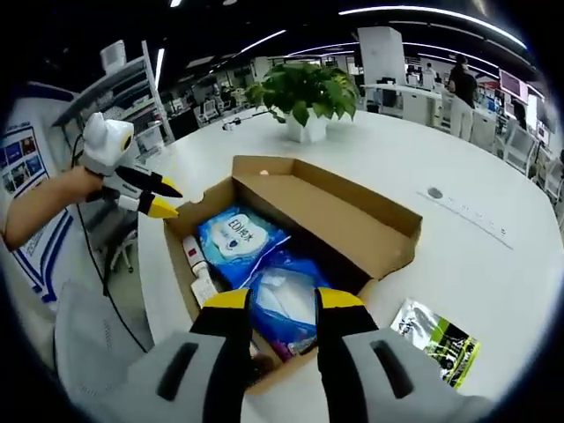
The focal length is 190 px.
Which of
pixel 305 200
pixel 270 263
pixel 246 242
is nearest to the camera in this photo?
pixel 270 263

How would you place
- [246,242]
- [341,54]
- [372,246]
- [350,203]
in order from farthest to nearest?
[341,54] → [350,203] → [246,242] → [372,246]

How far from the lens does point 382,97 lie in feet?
10.602

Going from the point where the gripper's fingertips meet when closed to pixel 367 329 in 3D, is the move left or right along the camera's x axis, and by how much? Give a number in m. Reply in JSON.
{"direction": "right", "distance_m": 0.025}

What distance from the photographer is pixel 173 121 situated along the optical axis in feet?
6.696

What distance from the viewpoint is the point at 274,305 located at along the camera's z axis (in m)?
0.182

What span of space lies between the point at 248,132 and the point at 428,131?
34.20 inches

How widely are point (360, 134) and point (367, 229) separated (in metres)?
0.517

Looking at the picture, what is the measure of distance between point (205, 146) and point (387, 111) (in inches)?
157.47

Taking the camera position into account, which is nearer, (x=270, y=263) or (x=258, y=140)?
(x=270, y=263)

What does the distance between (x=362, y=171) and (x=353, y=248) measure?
0.999ft

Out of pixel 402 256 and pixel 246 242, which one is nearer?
pixel 402 256

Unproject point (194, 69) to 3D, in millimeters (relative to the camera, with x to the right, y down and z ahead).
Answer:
(-2932, -4620, 4331)

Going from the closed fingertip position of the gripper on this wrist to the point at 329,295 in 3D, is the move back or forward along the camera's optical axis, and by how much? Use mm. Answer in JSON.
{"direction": "back", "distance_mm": 32}

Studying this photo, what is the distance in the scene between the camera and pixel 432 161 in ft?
1.329

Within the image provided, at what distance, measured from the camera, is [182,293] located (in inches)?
6.43

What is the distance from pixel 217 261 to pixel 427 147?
0.698 m

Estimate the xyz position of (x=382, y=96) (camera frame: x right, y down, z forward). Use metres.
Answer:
(2.276, -2.558, 3.219)

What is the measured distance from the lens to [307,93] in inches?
18.55

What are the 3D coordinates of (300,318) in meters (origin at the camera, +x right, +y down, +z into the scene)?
(0.018, 0.112, 0.165)

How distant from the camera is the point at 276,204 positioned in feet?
0.796

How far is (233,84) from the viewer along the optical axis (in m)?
5.140

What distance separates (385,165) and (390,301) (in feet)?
1.176

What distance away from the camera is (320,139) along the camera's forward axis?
2.036 feet

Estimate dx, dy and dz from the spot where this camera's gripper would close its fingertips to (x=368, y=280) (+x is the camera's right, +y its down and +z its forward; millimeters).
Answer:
(64, 8, 15)

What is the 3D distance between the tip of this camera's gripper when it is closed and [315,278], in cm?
6.1

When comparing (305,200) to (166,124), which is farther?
(166,124)
